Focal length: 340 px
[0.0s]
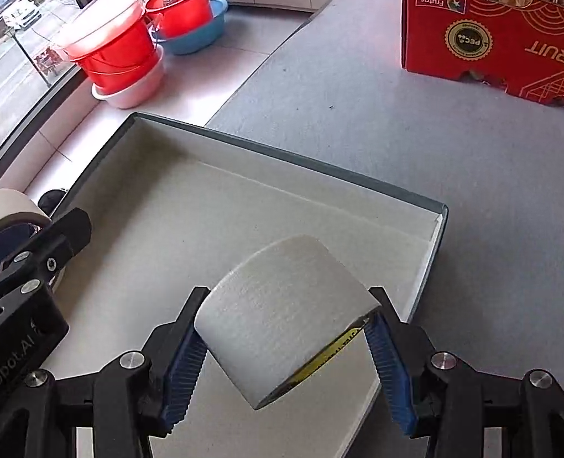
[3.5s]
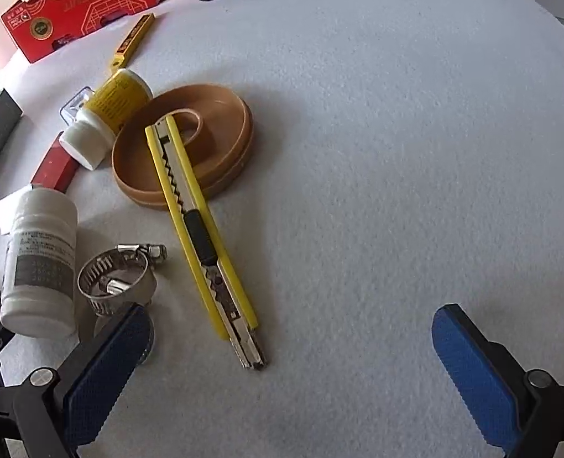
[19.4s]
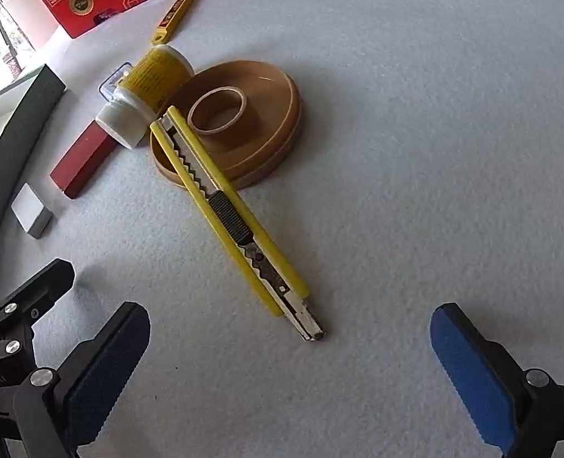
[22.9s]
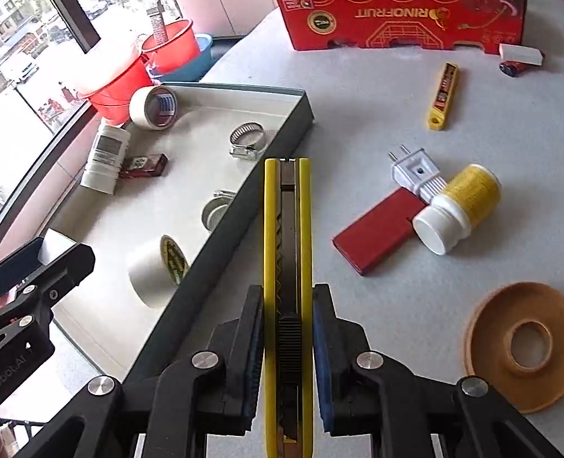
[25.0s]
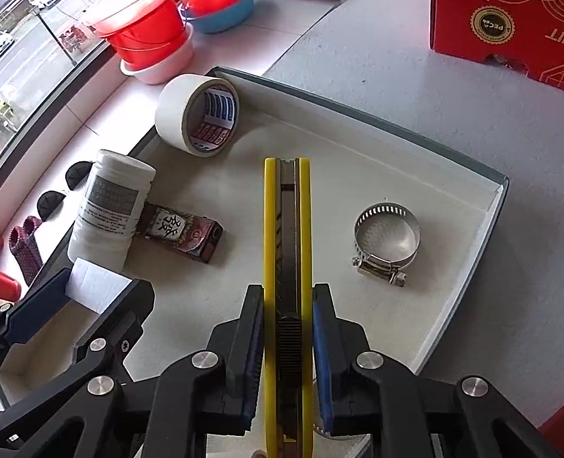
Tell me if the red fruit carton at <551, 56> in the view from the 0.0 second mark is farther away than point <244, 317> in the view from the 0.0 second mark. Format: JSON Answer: {"value": true}
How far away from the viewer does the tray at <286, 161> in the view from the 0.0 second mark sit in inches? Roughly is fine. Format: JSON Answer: {"value_in": 7}
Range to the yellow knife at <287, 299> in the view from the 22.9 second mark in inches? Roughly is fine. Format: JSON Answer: {"value_in": 4}
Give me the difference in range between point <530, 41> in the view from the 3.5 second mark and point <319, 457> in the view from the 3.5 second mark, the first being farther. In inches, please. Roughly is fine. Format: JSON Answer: {"value_in": 4}
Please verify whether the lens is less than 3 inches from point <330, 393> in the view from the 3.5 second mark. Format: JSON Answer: {"value": false}
